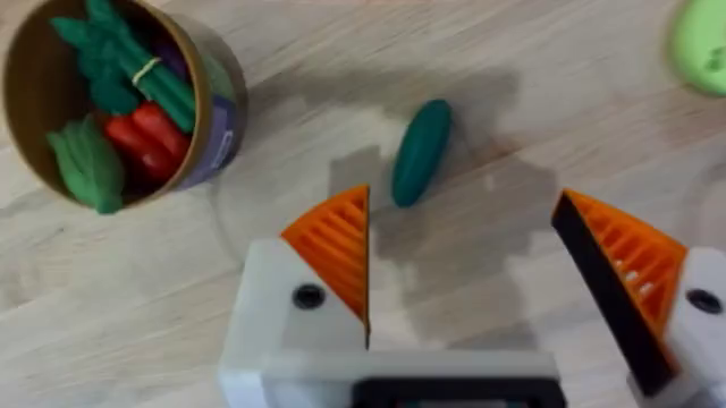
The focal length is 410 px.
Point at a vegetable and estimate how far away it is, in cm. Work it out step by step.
Location: (422, 152)
Edges: (399, 205), (441, 100)
Size in the image = sqrt((441 - 399)**2 + (205 - 100)**2) = 113 px
Physical size ~ 8.8 cm
Depth = focal length * physical size / size in the image = 410 * 8.8 / 113 = 31.9 cm
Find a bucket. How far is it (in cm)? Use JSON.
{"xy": [216, 125], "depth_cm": 30.2}
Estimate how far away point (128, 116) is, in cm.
32.5
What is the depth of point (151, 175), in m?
0.32
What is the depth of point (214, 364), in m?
0.38
